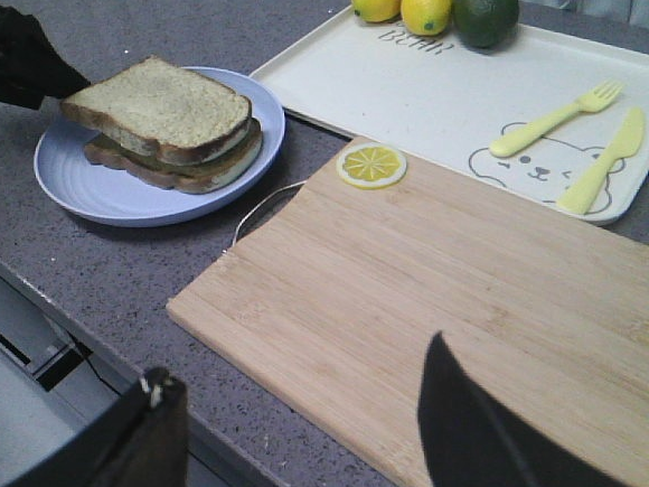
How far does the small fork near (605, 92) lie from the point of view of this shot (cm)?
52 cm
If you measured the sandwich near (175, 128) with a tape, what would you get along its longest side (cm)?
16 cm
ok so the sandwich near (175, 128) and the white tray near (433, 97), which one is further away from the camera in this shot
The white tray
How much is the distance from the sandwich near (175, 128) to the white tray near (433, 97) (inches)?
10 in
